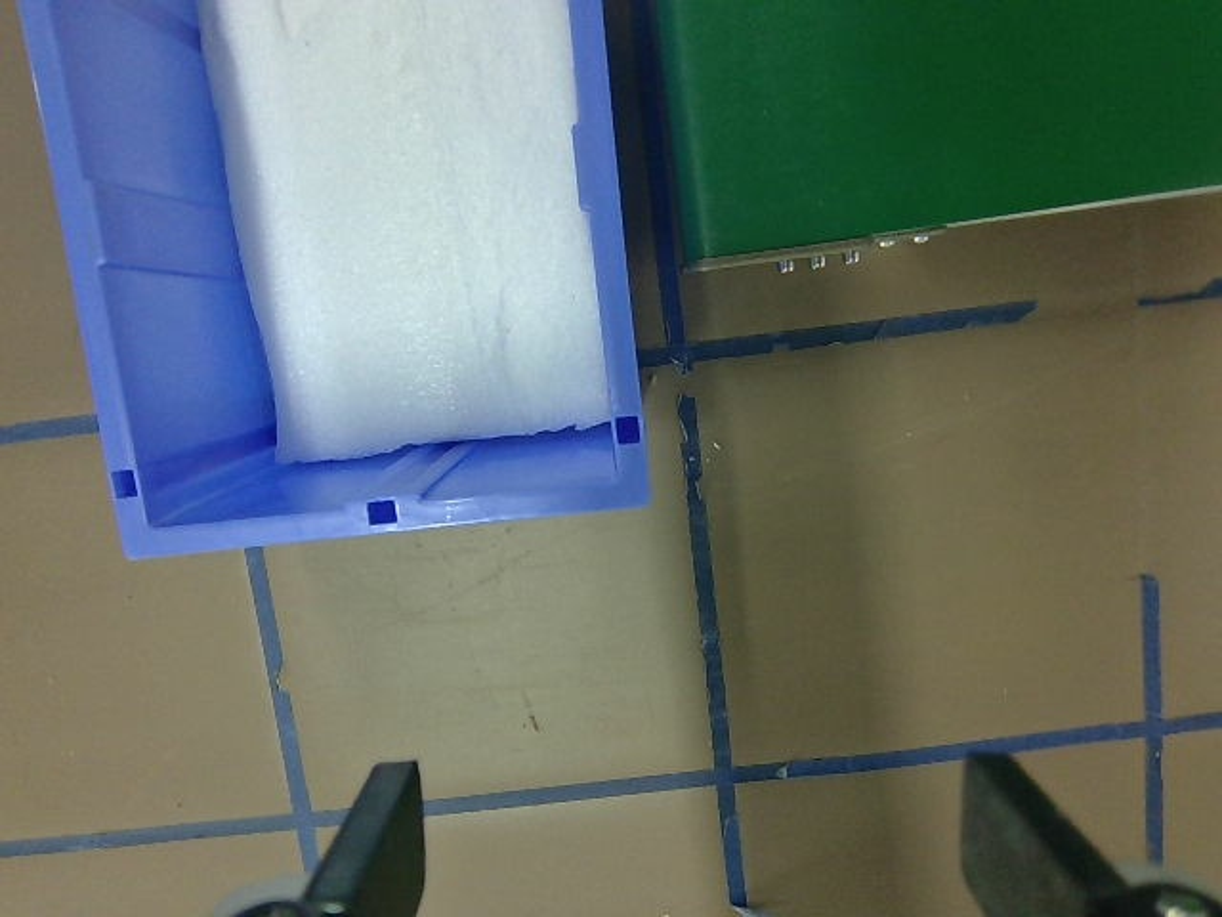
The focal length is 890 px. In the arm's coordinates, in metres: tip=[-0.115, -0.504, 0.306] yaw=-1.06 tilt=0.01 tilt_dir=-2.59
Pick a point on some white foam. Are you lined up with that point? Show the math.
White foam: pixel (396, 132)
Where the gripper would land: (643, 499)
Error right in the picture ~ -0.107 m
Error up in the picture ~ 0.177 m
Picture right, in the arm's axes = (cos(yaw), sin(yaw)) = (cos(-1.06), sin(-1.06)) = (0.489, -0.872)
Picture up, in the arm's axes = (-sin(yaw), cos(yaw)) = (0.872, 0.489)
Move = error right * picture right + error up * picture up = -0.107 * (0.489, -0.872) + 0.177 * (0.872, 0.489) = (0.102, 0.180) m
Goal = tip + move = (-0.115, -0.504) + (0.102, 0.180) = (-0.013, -0.324) m
Length of the move = sqrt(0.102**2 + 0.180**2) = 0.207 m
Lined up (within 0.02 m)? 0.207 >= 0.02, so no
